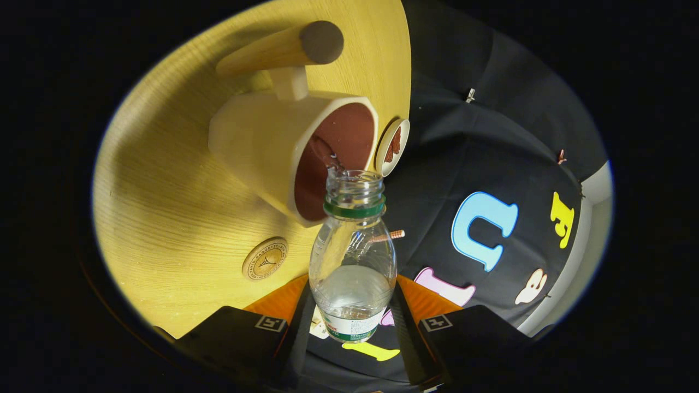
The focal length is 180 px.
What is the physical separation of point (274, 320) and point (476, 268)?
725 mm

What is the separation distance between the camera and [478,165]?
621 mm

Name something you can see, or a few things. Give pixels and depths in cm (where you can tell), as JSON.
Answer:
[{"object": "pale wood worktop", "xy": [164, 191]}, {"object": "round wooden coaster", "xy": [265, 258], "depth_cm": 23.5}, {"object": "green neck ring", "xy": [353, 212]}, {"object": "small white dish", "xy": [391, 148]}, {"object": "cream cup", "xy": [262, 148]}, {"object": "long wooden handle", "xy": [278, 52]}]

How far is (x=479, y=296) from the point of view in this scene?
0.496m

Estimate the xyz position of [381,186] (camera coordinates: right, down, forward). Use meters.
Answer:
(0.014, -0.010, 0.092)

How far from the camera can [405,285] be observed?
4.51 inches

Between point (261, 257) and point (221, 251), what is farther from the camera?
point (261, 257)

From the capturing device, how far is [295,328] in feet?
0.217

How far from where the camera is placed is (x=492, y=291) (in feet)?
1.596

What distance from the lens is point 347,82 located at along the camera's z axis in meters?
0.199

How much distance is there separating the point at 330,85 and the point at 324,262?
226 mm

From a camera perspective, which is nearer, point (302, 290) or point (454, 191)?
point (302, 290)

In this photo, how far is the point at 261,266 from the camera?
232mm

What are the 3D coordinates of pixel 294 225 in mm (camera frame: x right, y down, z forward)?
(-99, 41, 281)

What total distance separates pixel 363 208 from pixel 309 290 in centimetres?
8.2

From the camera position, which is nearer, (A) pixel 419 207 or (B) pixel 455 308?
(B) pixel 455 308

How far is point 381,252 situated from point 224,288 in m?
0.235

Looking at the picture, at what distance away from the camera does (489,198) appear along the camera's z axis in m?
0.576
